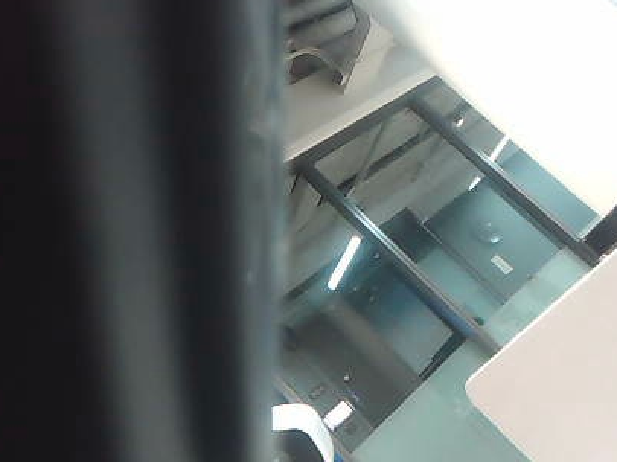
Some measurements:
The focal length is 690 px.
The surface at (x=462, y=70) — depth?
3.53 metres
Please report the distance between the lens and the surface at (x=529, y=43).
3.20 metres
Depth estimate for the surface at (x=335, y=87), please.
4.18 metres
whats closer to the camera the surface at (x=532, y=145) or the surface at (x=366, y=275)
the surface at (x=532, y=145)
